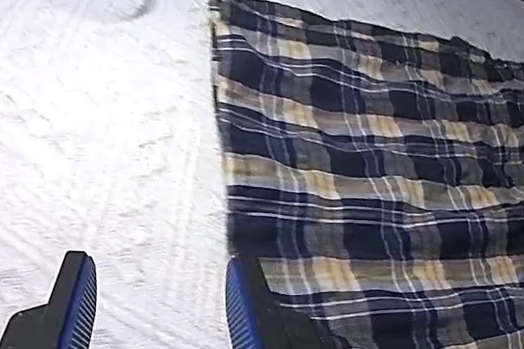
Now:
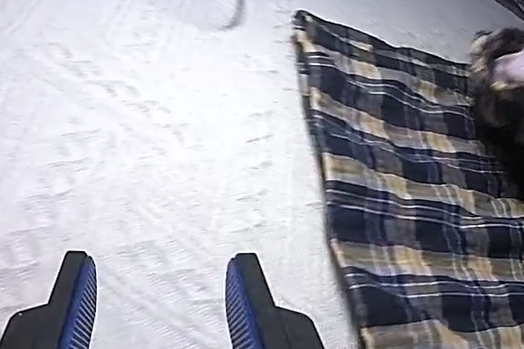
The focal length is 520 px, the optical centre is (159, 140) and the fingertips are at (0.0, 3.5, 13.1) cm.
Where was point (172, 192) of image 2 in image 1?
[42, 212]
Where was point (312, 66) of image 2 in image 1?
[223, 51]
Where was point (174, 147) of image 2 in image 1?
[51, 159]
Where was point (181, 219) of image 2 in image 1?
[49, 242]
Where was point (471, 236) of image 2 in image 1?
[417, 236]
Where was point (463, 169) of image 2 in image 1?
[413, 156]
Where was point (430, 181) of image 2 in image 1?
[367, 174]
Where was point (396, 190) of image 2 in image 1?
[319, 190]
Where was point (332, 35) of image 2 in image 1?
[253, 14]
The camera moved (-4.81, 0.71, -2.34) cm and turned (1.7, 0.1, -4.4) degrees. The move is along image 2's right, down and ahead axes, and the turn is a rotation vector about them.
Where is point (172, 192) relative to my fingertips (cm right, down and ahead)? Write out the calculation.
Match in image 1: (42, 212)
Lens distortion: small
Corrected for the turn = (42, 212) rotated by (-1.7, -0.1, 4.4) degrees = (35, 219)
Parallax in x = 35 - 172 = -137 px
Pixels from centre = 35 - 159 = -124 px
Depth = (focal length × move right - pixels from centre × move ahead) / parallax = (520 × (-4.81) - (-124) × (-2.34)) / (-137) = (-2501.2 - 290.16) / (-137) = -2791.36 / (-137) = 20.4 cm
Right of the camera = (x - centre x) × depth / focal length = (172 - 159) × 20.4 / 520 = 0.5 cm
Down from the camera = (y - centre y) × depth / focal length = (192 - 140) × 20.4 / 520 = 2.0 cm
Offset = (right, down, depth) - fingertips = (0.5, 2.0, 20.4) - (0.0, 3.5, 13.1) = (0.5, -1.5, 7.3) cm
If I closed now, would that point be between the fingertips? no
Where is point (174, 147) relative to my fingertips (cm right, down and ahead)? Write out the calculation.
Match in image 1: (51, 159)
Lens distortion: small
Corrected for the turn = (51, 159) rotated by (-1.7, -0.1, 4.4) degrees = (48, 166)
Parallax in x = 48 - 174 = -126 px
Pixels from centre = 48 - 159 = -111 px
Depth = (focal length × move right - pixels from centre × move ahead) / parallax = (520 × (-4.81) - (-111) × (-2.34)) / (-126) = (-2501.2 - 259.74) / (-126) = -2760.94 / (-126) = 21.9 cm
Right of the camera = (x - centre x) × depth / focal length = (174 - 159) × 21.9 / 520 = 0.6 cm
Down from the camera = (y - centre y) × depth / focal length = (147 - 140) × 21.9 / 520 = 0.3 cm
Offset = (right, down, depth) - fingertips = (0.6, 0.3, 21.9) - (0.0, 3.5, 13.1) = (0.6, -3.2, 8.8) cm
If I closed now, would that point be between the fingertips? no
